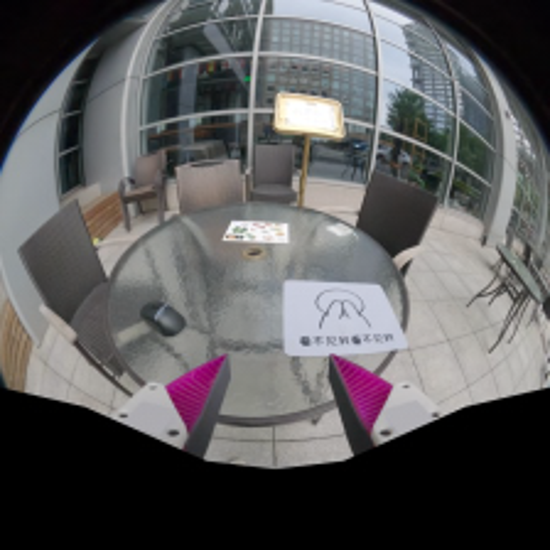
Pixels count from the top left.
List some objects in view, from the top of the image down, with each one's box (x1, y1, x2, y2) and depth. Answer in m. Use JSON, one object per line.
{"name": "gold sign stand", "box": [273, 93, 346, 209], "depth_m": 1.002}
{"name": "brown wicker chair", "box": [248, 145, 297, 204], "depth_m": 2.539}
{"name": "brown wicker chair", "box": [118, 150, 167, 231], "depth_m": 2.458}
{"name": "brown wicker chair", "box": [177, 160, 243, 214], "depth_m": 1.423}
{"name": "brown wicker chair", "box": [356, 172, 437, 275], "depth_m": 1.141}
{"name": "wooden bench", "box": [81, 192, 123, 238], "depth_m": 2.201}
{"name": "black metal table", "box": [108, 204, 408, 425], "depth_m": 0.457}
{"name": "white sticker sheet", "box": [223, 221, 290, 243], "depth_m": 0.722}
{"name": "white mouse pad", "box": [282, 280, 408, 356], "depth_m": 0.432}
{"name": "black computer mouse", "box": [140, 302, 187, 336], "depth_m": 0.381}

